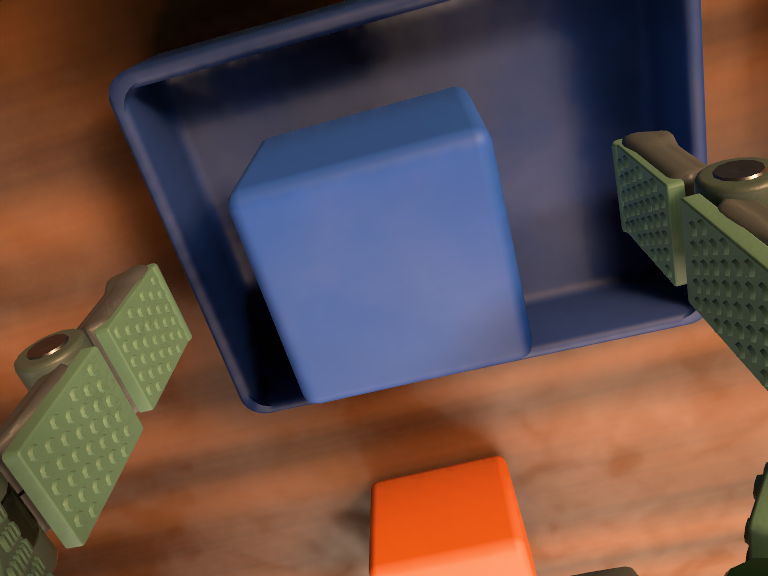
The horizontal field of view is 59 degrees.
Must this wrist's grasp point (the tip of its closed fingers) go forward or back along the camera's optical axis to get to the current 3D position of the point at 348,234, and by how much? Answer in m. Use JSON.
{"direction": "back", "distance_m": 0.021}

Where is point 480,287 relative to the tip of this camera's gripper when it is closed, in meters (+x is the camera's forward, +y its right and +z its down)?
(-0.015, 0.022, 0.007)

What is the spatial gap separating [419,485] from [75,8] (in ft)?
0.706

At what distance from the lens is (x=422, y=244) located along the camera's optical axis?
151 millimetres

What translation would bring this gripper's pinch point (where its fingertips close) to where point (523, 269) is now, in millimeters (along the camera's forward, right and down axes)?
(72, 49, 1)

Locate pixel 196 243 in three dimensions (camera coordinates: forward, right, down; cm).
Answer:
(21.3, -5.9, -1.4)

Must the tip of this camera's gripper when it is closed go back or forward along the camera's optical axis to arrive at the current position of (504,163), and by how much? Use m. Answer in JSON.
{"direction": "forward", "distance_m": 0.054}

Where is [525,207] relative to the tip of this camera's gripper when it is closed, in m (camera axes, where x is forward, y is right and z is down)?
(0.061, 0.048, -0.020)

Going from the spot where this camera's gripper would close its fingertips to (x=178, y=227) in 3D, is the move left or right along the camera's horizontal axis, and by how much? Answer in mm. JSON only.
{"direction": "left", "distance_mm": 63}

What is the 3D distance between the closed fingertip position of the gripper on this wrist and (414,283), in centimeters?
1.8

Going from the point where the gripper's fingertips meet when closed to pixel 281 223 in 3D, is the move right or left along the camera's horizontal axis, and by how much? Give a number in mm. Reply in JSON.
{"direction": "left", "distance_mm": 23}

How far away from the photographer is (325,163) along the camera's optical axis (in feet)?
0.483

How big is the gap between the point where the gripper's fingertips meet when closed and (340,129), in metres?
0.035

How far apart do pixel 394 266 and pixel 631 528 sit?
223 mm

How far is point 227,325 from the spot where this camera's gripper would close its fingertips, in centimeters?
7.8

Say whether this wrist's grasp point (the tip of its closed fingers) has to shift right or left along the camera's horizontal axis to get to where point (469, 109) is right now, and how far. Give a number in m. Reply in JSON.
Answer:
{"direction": "right", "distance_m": 0.019}

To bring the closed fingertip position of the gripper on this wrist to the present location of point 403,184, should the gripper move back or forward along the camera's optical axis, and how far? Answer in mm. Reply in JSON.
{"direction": "back", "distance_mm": 26}

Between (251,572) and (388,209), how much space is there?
0.242 meters

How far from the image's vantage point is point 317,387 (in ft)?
0.554

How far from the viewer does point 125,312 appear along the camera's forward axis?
0.521ft
